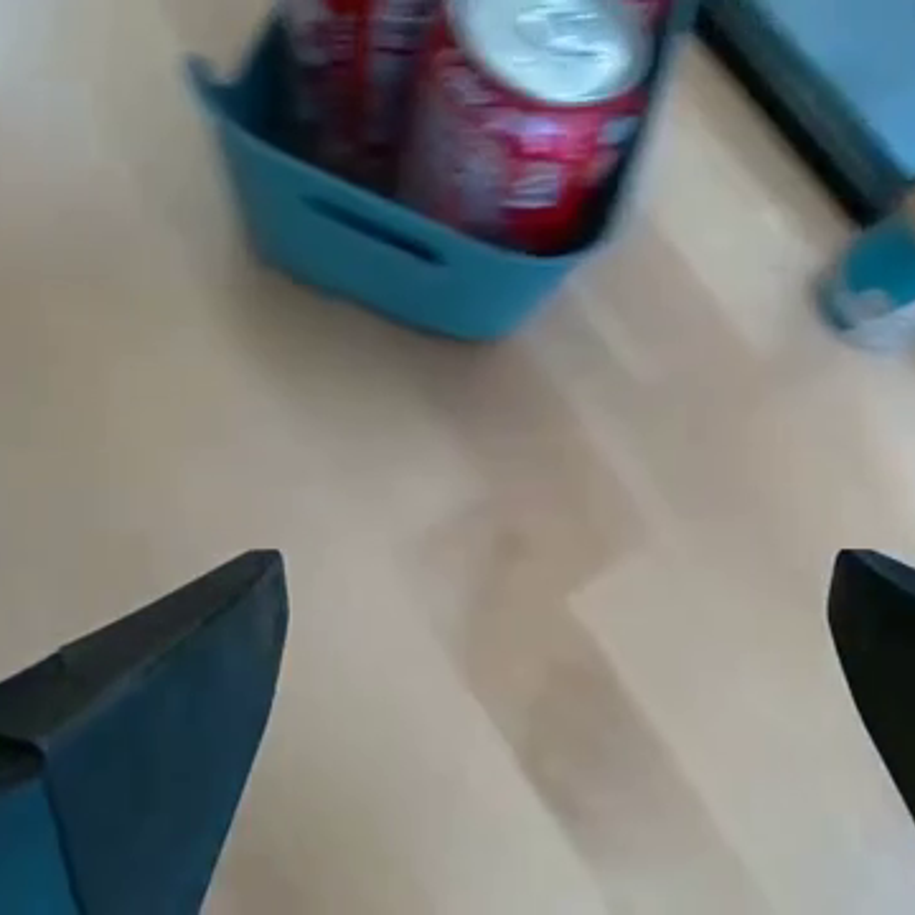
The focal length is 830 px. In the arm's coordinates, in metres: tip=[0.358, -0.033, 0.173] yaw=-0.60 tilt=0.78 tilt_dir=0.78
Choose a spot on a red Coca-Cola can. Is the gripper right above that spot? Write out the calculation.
Red Coca-Cola can: at (532, 100)
Spot straight below the gripper: (416, 724)
Error right in the image: about 0.012 m
Error up in the image: about 0.150 m
Image right, in the arm's axes = (cos(yaw), sin(yaw)) = (cos(-0.60), sin(-0.60)) = (0.825, -0.565)
Image up, in the arm's axes = (-sin(yaw), cos(yaw)) = (0.565, 0.825)
Move = error right * image right + error up * image up = 0.012 * (0.825, -0.565) + 0.150 * (0.565, 0.825) = (0.095, 0.117) m
New position = tip + move = (0.358, -0.033) + (0.095, 0.117) = (0.453, 0.084) m
Distance to move = sqrt(0.095^2 + 0.117^2) = 0.151 m
Lined up (within 0.02 m)? 0.151 >= 0.02, so no
